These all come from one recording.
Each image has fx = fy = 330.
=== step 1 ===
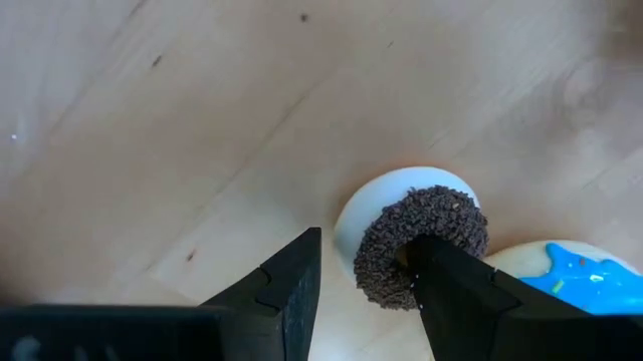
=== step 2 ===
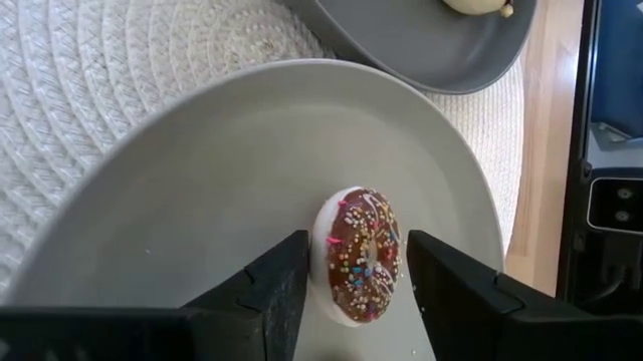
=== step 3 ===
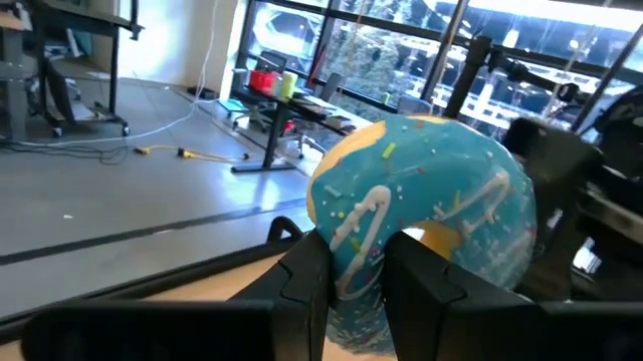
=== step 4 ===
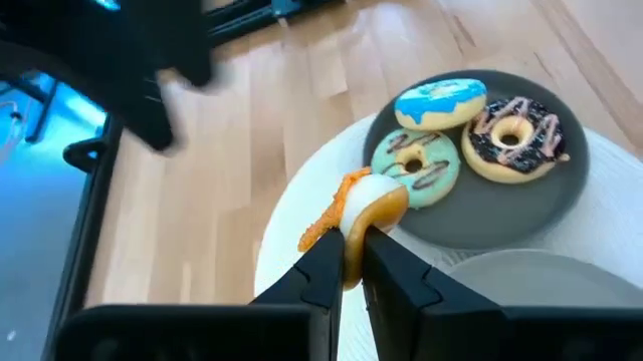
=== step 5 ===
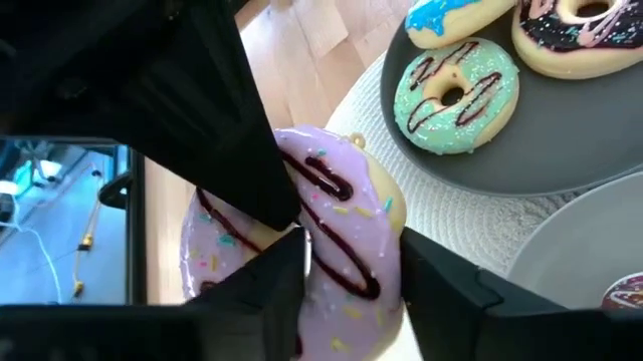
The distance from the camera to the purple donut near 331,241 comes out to 9.7 centimeters.
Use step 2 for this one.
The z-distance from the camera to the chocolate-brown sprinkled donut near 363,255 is 10.6 centimeters.
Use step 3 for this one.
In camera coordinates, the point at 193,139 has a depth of 377.9 centimeters.
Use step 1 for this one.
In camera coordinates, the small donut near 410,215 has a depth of 9.3 centimeters.
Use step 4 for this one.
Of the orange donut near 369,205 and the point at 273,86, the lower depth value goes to the orange donut near 369,205.
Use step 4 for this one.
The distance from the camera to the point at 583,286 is 24.4 centimeters.
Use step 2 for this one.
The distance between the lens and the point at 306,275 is 10.4 centimeters.
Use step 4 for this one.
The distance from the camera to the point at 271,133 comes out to 43.3 centimeters.
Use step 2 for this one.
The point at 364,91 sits 12.4 centimeters from the camera.
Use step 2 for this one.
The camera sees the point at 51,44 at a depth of 8.4 centimeters.
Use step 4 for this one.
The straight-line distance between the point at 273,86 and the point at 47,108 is 313.7 centimeters.
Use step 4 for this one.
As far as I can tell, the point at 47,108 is 265.1 centimeters from the camera.
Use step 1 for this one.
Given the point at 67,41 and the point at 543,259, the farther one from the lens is the point at 543,259.
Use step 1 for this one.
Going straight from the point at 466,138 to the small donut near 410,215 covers 3.6 centimeters.
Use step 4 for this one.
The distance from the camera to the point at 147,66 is 14.1 centimeters.
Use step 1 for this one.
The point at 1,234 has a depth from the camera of 10.1 centimeters.
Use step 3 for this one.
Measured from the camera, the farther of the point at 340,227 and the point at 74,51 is the point at 74,51.
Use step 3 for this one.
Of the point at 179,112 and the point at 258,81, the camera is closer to the point at 258,81.
